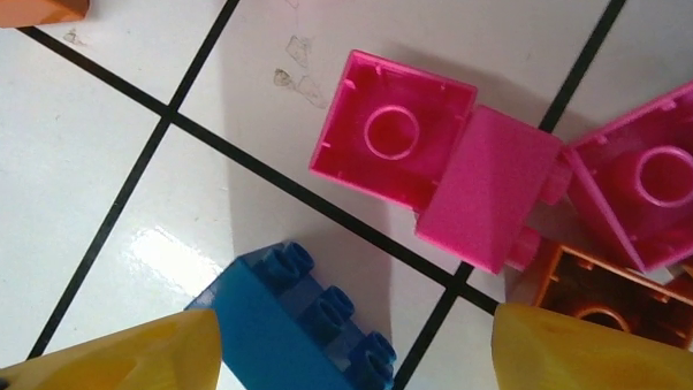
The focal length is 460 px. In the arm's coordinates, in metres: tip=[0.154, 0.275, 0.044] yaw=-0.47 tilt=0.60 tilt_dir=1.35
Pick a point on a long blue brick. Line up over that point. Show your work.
Long blue brick: at (310, 337)
Going straight down, the gripper lands at: (373, 300)
Gap right in the picture ≈ -0.011 m
Gap up in the picture ≈ -0.003 m
Picture right, in the arm's axes = (cos(yaw), sin(yaw)) = (cos(-0.47), sin(-0.47)) = (0.892, -0.453)
Picture up, in the arm's axes = (-sin(yaw), cos(yaw)) = (0.453, 0.892)
Move = gap right × picture right + gap up × picture up = -0.011 × (0.892, -0.453) + (-0.003) × (0.453, 0.892) = (-0.011, 0.002) m
Target = tip + move = (0.154, 0.275) + (-0.011, 0.002) = (0.143, 0.277) m
Distance to move = √((-0.011)² + 0.002²) = 0.011 m
Lined up before moving (within 0.02 m)? 0.011 < 0.02, so yes
